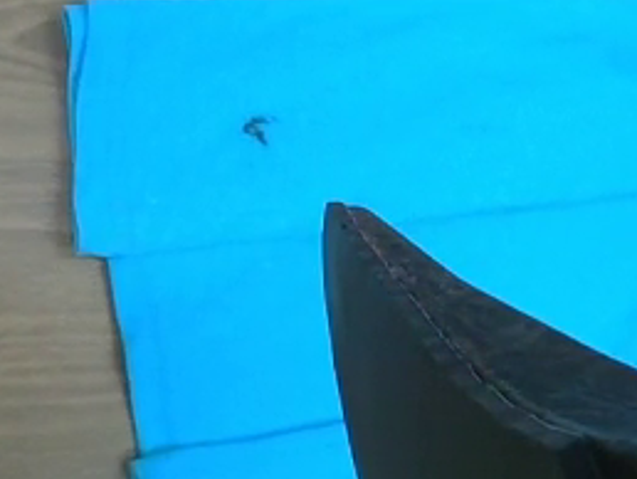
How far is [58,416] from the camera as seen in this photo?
1.034 feet

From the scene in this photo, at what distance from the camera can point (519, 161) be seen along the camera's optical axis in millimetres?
392

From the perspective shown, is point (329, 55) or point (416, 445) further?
point (329, 55)

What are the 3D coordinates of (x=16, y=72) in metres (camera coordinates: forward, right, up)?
(0.312, -0.101, 0.055)

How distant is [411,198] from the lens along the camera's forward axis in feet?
1.218

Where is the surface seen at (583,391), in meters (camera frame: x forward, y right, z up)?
(0.081, 0.021, -0.012)

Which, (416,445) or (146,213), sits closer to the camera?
(416,445)

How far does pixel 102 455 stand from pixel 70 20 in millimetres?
146

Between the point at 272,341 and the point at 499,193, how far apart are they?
110 mm

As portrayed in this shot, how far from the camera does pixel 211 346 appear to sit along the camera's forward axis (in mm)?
336

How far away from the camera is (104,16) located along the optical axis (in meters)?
0.324

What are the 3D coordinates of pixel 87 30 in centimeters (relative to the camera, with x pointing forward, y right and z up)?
(32.1, -7.9, 7.1)

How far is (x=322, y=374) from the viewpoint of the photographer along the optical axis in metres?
0.353

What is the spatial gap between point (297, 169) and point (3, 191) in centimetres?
10.5

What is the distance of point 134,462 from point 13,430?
0.041 m

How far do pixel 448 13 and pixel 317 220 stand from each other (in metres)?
0.101

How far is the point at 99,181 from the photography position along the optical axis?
0.320 m

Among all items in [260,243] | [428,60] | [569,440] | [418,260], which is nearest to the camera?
[569,440]

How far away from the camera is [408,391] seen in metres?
0.100

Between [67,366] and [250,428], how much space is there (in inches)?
2.65

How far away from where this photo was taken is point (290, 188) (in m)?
0.351

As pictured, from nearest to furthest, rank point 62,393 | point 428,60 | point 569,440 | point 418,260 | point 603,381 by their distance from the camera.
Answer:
point 569,440 < point 603,381 < point 418,260 < point 62,393 < point 428,60

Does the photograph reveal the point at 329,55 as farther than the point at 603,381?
Yes
